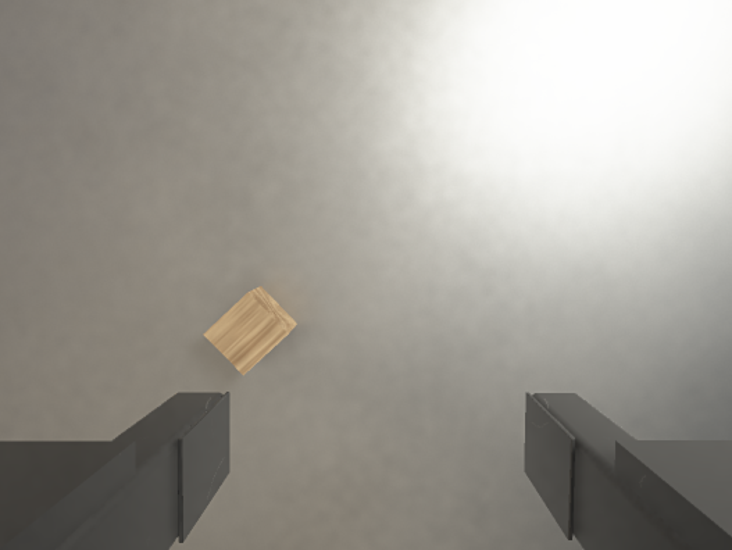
Measure the point at [389, 25] to the block near [250, 329], straight line.
=> Around 158 millimetres.
How far from the camera would you say the block near [250, 329] is?
=> The camera is 239 millimetres from the block near [250, 329].
How far is the point at [331, 214] from where the picture was taken?
=> Around 255 millimetres.
What's the camera's distance to the point at [389, 25]?
=> The camera is 244 millimetres from the point at [389, 25].
How much distance separates the camera from the point at [450, 120]?
=> Close to 247 millimetres.
Could you estimate how far the point at [729, 143] is from the camera?
=> About 242 millimetres.
